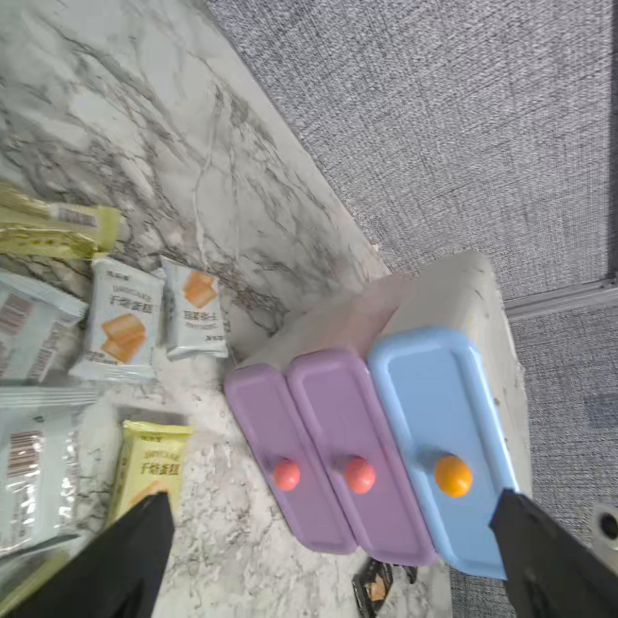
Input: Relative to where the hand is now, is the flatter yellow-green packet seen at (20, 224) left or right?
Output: Left
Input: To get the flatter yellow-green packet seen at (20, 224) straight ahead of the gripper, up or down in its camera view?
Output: Up
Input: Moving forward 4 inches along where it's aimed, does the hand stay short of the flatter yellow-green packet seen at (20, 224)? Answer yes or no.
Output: Yes
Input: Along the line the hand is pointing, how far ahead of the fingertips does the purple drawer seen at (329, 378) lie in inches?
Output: 5.8 inches
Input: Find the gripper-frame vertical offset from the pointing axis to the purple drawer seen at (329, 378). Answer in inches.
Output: Down: 2.7 inches
